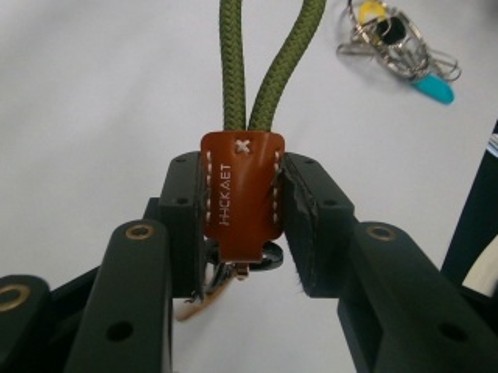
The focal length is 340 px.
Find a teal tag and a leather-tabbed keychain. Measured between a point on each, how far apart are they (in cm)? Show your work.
Teal tag: pixel (433, 86), depth ~ 28.3 cm
Leather-tabbed keychain: pixel (240, 153), depth ~ 9.3 cm
Gap in the image plane ~ 19.0 cm
Depth gap = 28.3 - 9.3 = 19.0 cm
Total distance = sqrt(gap in the image plane**2 + depth gap**2) = sqrt(19.0**2 + 19.0**2) = 26.9 cm
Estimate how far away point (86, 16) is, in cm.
21.2
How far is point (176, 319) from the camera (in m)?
0.177
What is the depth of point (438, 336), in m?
0.049
